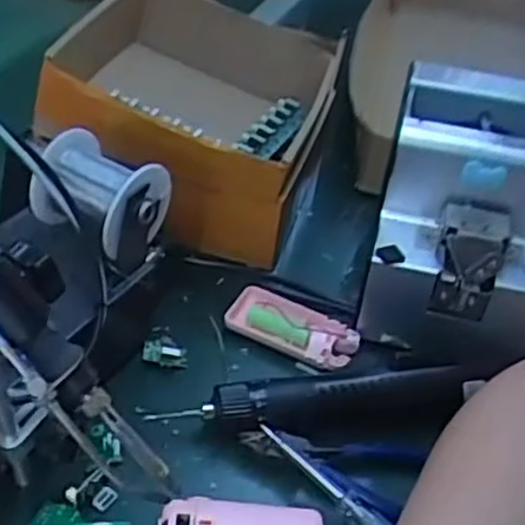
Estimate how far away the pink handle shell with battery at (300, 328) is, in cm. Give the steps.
Edge pixels: (232, 303), (352, 355)
Real size ≈ 9.8 cm
Size in the image = √((352 - 232)² + (355 - 303)²) = 131 px
Focal length ≈ 770 px
Distance from the camera = focal length · real size / size in the image = 770 · 9.8 / 131 = 57.6 cm
